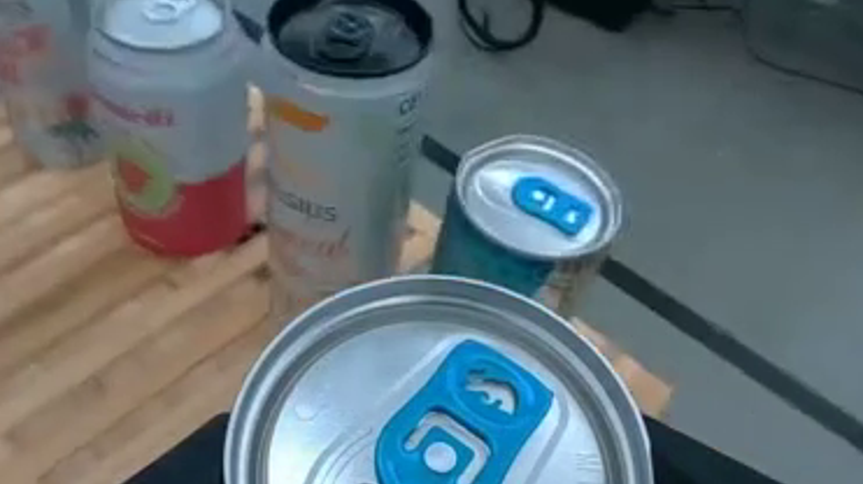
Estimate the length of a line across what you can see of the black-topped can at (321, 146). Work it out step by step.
Physical size ≈ 5.1 cm
Opposite edges: (268, 146), (417, 146)
Size in pixels = 417 - 268 = 149 px
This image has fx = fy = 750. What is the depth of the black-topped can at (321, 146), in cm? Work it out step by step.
Distance from the camera = focal length · physical size / size in pixels = 750 · 5.1 / 149 = 25.7 cm
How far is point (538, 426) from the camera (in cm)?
9.1
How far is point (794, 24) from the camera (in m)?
2.492
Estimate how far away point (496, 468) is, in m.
0.087
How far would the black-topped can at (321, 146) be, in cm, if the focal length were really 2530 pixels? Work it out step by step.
Distance from the camera = focal length · physical size / size in pixels = 2530 · 5.1 / 149 = 86.6 cm
